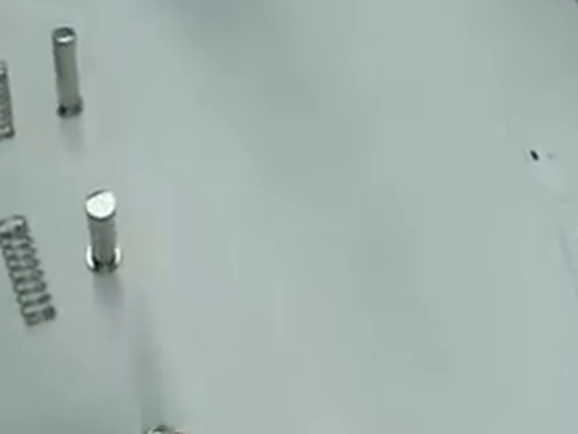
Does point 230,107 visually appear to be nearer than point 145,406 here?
No

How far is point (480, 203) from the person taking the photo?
327 millimetres

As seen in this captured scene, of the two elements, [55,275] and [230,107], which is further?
[230,107]

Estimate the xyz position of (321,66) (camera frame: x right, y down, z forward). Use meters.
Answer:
(0.029, -0.109, 0.330)

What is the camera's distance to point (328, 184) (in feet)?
0.911

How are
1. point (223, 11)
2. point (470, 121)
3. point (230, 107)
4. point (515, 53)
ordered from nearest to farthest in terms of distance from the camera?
point (230, 107)
point (223, 11)
point (470, 121)
point (515, 53)

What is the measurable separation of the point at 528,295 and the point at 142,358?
0.272 meters

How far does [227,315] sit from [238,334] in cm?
1.1

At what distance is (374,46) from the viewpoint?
1.206 feet

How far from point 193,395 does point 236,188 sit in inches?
4.45

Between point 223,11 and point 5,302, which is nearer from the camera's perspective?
point 5,302

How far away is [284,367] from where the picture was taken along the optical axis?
0.710 feet

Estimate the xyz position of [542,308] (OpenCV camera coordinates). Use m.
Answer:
(0.197, 0.059, 0.309)

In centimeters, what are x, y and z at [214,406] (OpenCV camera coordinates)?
(-3.1, 8.6, 19.6)

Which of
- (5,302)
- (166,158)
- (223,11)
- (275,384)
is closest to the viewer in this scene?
(5,302)

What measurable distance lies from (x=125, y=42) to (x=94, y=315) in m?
0.184

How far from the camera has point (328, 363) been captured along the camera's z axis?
0.226 m

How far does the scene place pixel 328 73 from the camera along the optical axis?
328 millimetres

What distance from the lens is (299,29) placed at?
34.4cm

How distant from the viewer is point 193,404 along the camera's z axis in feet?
0.632

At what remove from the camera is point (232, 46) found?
1.008 feet

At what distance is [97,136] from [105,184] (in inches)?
1.27

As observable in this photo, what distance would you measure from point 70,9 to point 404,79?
0.844 ft
